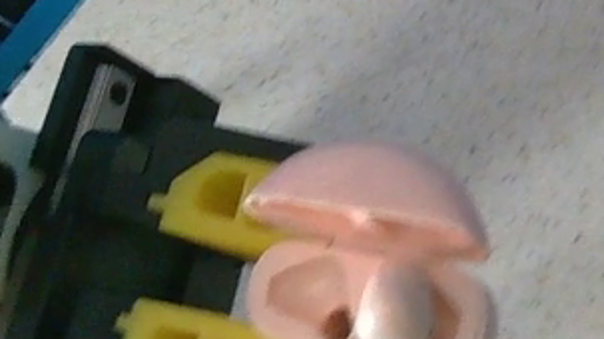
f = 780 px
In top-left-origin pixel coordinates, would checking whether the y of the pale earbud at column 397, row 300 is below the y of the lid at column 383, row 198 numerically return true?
no
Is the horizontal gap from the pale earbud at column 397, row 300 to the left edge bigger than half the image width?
yes
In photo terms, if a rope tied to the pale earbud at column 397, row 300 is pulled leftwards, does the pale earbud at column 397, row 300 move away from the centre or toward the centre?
toward the centre
